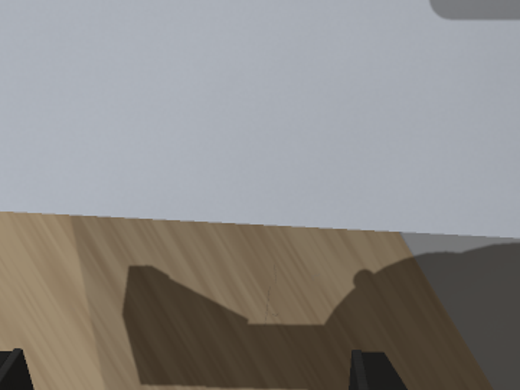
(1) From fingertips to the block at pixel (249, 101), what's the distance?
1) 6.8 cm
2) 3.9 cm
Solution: 1) 6.8 cm
